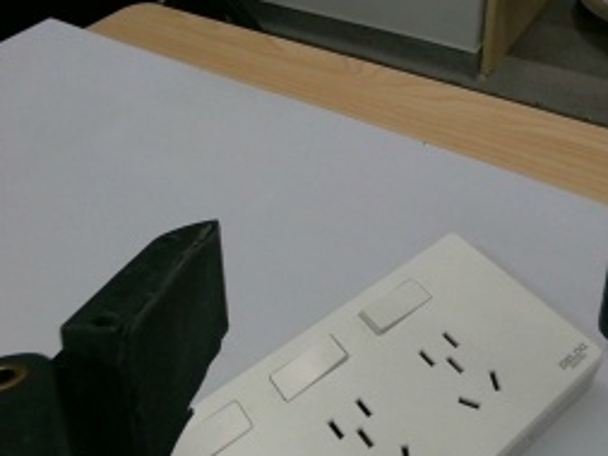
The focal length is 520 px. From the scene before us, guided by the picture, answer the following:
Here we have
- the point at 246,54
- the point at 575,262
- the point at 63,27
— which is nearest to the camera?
the point at 575,262

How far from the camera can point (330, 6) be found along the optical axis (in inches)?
63.55

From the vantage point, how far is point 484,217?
27.7cm

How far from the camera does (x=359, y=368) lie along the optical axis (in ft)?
0.666

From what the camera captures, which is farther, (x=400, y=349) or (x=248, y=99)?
(x=248, y=99)

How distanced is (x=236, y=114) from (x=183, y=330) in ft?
1.015

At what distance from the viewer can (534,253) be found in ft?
0.839

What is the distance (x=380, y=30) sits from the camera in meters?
1.563

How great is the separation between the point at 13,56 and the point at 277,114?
266 millimetres

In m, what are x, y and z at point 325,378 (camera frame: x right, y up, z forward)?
(0.009, -0.058, 0.203)

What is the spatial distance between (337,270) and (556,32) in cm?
163.8

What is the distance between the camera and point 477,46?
4.610ft

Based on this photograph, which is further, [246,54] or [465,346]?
[246,54]

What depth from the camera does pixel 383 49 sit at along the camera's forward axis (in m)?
1.560

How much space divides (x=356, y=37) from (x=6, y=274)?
1.490 m

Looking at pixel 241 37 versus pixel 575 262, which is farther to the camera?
pixel 241 37

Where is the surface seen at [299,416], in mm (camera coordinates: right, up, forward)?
(-1, -69, 194)

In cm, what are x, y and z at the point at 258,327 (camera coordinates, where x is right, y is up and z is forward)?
(-2.1, -4.7, 25.2)

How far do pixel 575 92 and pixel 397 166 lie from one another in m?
1.271

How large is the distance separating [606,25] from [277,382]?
5.926 feet

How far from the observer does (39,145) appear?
0.383m

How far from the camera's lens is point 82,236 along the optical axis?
314 mm

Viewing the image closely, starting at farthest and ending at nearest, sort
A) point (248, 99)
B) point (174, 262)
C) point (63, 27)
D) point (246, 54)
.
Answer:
point (63, 27) > point (246, 54) > point (248, 99) > point (174, 262)
